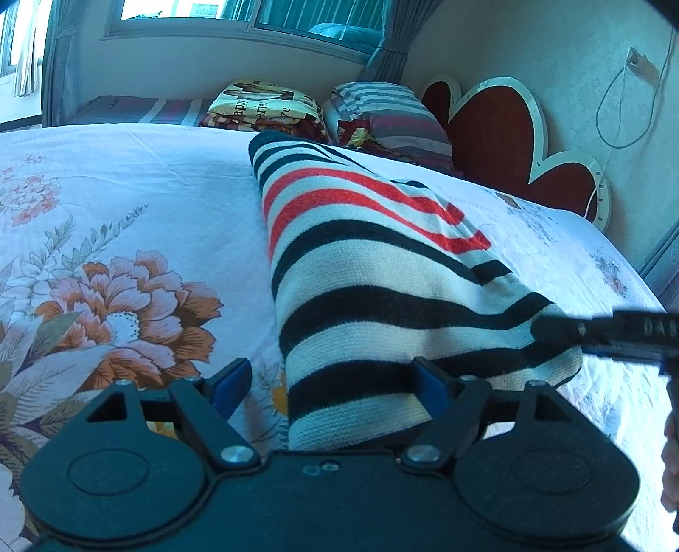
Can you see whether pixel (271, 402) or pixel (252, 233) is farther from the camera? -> It would be pixel (252, 233).
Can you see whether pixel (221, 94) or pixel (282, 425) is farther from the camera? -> It would be pixel (221, 94).
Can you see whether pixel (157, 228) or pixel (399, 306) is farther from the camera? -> It would be pixel (157, 228).
